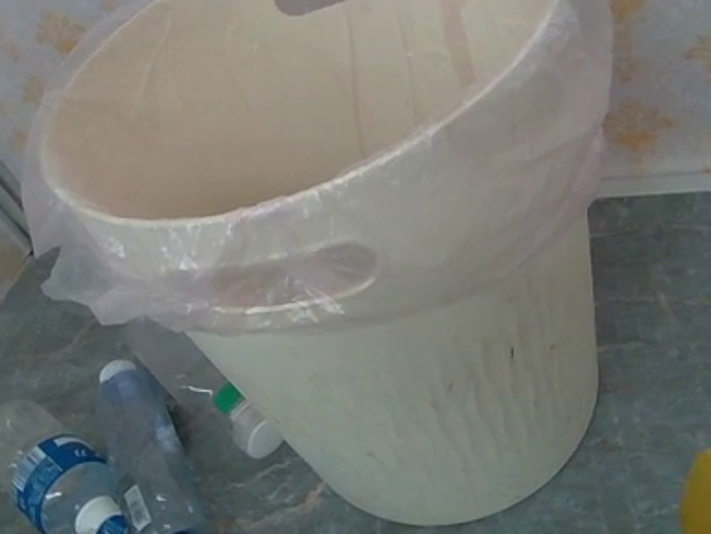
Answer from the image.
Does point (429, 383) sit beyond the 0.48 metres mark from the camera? no
